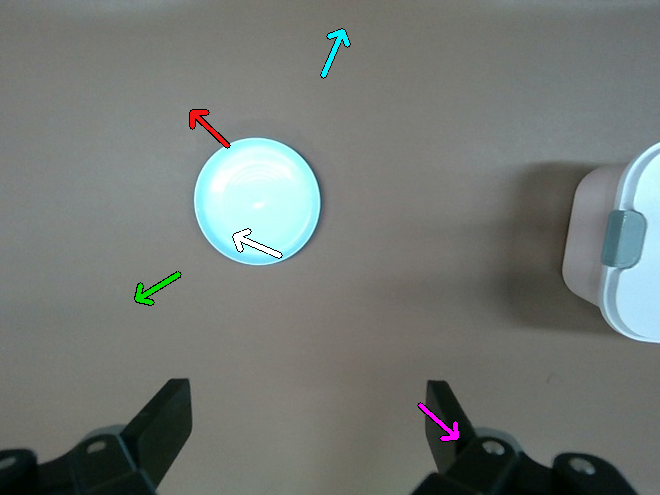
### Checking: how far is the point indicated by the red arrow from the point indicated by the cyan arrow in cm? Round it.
About 25 cm

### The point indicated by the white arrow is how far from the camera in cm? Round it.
About 60 cm

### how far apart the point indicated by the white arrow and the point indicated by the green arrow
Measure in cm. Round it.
About 19 cm

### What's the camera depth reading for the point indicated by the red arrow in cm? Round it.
About 59 cm

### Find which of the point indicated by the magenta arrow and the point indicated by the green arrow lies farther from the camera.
The point indicated by the green arrow

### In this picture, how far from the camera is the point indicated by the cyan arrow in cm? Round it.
About 57 cm

